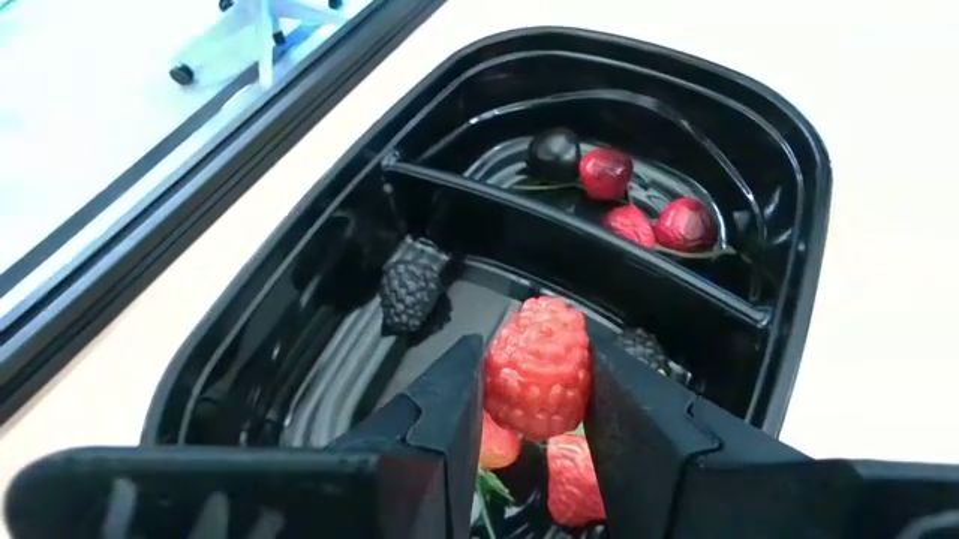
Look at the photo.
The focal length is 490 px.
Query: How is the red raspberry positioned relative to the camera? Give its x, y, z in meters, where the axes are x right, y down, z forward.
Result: 0.011, 0.017, 0.095
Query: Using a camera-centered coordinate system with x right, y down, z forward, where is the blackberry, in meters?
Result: -0.027, 0.004, 0.185
